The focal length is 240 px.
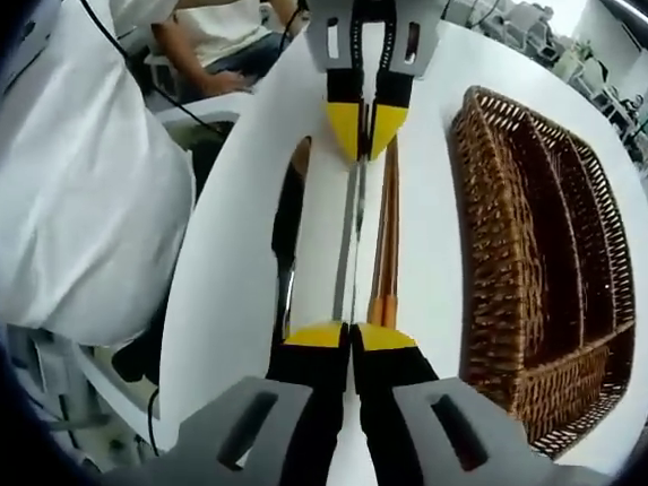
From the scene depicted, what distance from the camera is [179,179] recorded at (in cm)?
27.1

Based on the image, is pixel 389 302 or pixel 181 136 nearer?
pixel 389 302

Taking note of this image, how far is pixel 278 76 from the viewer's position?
237 millimetres

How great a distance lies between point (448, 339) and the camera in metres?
0.148

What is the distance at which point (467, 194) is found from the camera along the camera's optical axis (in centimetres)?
17.6

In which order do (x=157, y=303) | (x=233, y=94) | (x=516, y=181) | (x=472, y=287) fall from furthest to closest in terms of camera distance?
1. (x=233, y=94)
2. (x=157, y=303)
3. (x=516, y=181)
4. (x=472, y=287)

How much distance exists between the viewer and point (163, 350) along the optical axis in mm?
137

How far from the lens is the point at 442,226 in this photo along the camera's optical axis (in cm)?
17.7

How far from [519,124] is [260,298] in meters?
0.305

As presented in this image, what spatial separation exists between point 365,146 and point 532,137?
18.4 cm

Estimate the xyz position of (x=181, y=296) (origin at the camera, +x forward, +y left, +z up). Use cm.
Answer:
(15.3, 10.6, -4.1)

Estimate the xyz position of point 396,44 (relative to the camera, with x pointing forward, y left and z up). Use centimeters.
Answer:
(9.6, -3.8, 11.1)

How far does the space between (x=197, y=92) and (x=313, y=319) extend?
0.696 m

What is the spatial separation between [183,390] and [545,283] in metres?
0.303

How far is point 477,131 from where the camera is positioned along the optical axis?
0.505 feet

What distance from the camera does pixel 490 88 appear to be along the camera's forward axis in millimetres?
251

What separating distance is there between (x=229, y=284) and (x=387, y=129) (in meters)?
0.149

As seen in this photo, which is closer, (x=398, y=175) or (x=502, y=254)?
(x=502, y=254)

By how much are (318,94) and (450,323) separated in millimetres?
252

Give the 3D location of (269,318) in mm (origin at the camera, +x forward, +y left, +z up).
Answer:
(151, 36, -50)

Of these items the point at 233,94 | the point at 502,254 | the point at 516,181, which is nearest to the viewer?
the point at 502,254

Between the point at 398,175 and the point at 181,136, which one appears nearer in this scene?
the point at 398,175

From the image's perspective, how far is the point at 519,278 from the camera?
4.10 inches
